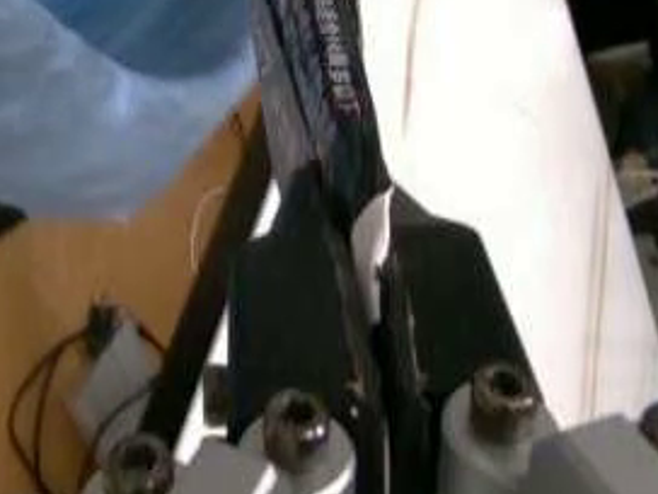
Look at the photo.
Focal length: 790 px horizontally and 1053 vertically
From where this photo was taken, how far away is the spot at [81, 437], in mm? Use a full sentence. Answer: In this image, the depth of the spot at [81, 437] is roughly 1130 mm.
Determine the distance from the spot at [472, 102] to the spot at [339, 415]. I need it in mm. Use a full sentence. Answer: Going straight from the spot at [472, 102] to the spot at [339, 415] covers 450 mm.
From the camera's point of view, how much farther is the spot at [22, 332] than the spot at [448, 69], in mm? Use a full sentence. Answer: Taking the spot at [448, 69] as the reference, the spot at [22, 332] is farther away by 563 mm.
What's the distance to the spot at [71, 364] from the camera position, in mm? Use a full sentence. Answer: Measured from the camera, the spot at [71, 364] is 1122 mm away.
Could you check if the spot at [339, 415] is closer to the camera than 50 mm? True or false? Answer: False.
